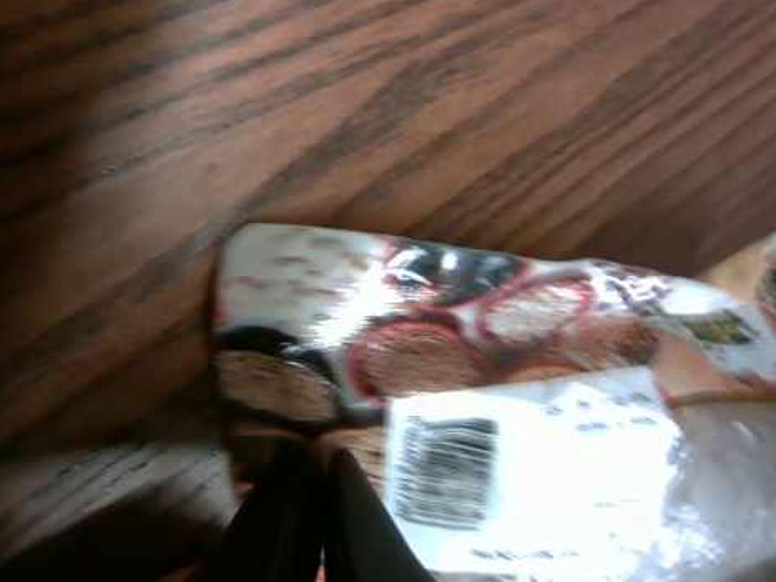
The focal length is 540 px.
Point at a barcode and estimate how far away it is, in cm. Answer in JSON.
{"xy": [444, 468], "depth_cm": 9.5}
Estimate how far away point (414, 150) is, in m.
0.088
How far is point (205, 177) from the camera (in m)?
0.074
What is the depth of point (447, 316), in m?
0.094
